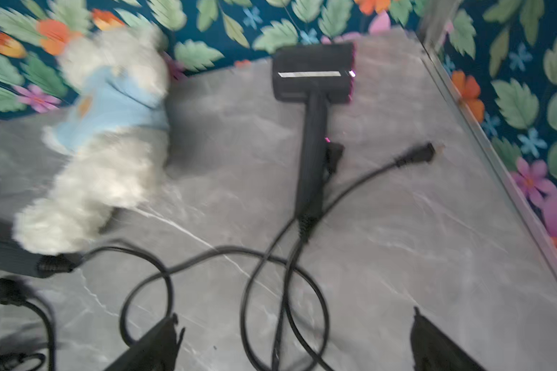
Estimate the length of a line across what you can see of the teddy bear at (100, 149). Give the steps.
True size ≈ 28.5 cm
Endpoints: (74, 251), (133, 28)
Apparent size = √((133 - 74)² + (251 - 28)²) = 231 px
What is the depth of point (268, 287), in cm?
27.1
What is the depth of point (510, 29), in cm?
30.9
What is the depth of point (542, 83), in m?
0.28
